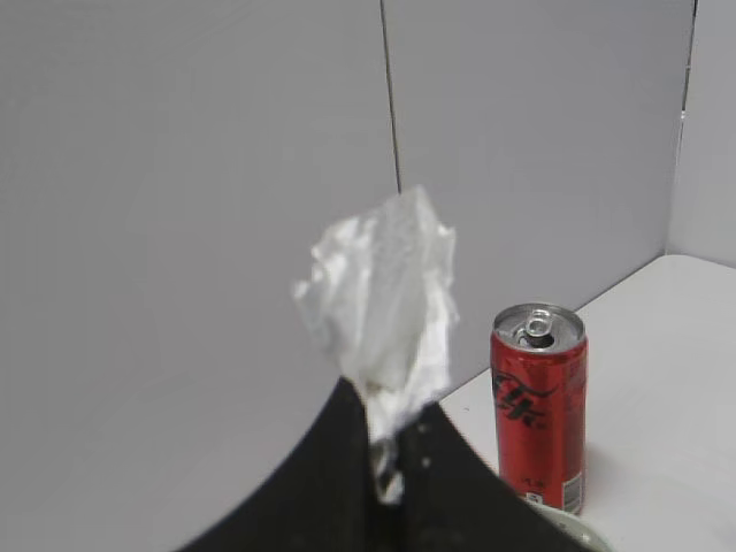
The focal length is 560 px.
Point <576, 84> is 8.9 in above the table.
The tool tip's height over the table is 9.9 in.
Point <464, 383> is 0.0 in above the table.
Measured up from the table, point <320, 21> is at 12.3 in.
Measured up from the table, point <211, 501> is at 1.1 in.
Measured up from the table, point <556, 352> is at 5.0 in.
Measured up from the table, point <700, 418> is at 0.0 in.
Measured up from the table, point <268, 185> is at 8.9 in.
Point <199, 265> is 7.6 in above the table.
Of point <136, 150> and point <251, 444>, point <251, 444> is lower.
